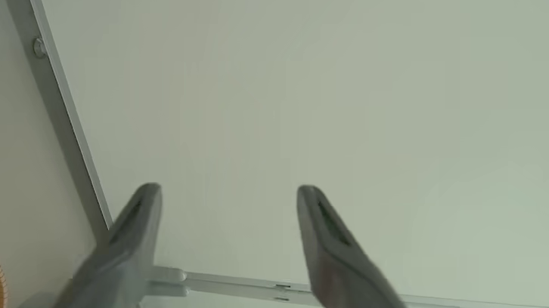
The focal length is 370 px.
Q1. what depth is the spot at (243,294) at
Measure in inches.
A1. 35.9 inches.

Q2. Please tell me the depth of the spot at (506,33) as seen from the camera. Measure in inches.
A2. I'd say 20.9 inches.

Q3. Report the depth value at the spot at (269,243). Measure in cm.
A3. Approximately 80.6 centimetres.

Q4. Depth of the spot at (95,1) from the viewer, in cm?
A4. The spot at (95,1) sits about 54.1 centimetres away.

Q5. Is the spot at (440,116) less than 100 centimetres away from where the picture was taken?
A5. yes

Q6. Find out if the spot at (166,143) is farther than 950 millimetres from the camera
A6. no

